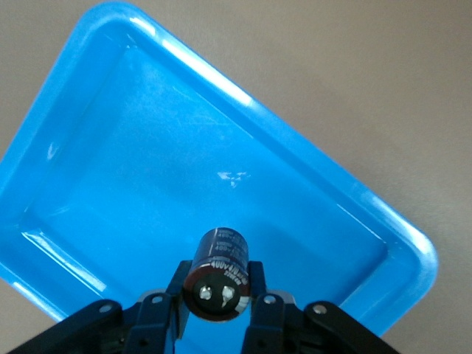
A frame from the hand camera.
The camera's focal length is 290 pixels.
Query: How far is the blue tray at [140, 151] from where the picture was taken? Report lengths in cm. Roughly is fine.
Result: 25 centimetres
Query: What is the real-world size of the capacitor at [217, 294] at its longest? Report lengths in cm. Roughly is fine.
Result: 5 centimetres
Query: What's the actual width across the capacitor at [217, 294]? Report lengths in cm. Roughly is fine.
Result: 3 centimetres
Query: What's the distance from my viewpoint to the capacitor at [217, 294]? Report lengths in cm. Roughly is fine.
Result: 12 centimetres
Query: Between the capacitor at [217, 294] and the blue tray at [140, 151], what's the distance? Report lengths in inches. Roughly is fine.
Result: 7 inches
